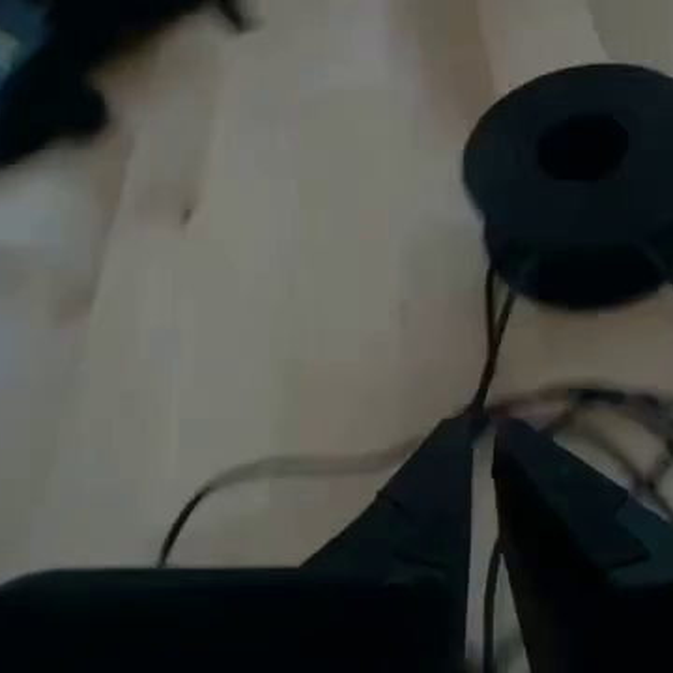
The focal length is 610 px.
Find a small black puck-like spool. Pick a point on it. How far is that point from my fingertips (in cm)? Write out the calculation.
Where the fingertips would meet: pixel (483, 442), depth ≈ 10.9 cm
Small black puck-like spool: pixel (591, 146), depth ≈ 17.3 cm
Ahead = object depth − fingertip depth = 17.3 − 10.9 = 6.4 cm
Right of the fingertips ≈ 3.7 cm
Down from the fingertips ≈ -7.3 cm
Distance = √(ahead² + right² + down²) = √(6.4² + 3.7² + (-7.3)²) = 10.4 cm
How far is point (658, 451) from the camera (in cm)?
15.4
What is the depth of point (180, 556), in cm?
17.9
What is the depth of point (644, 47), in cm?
22.4
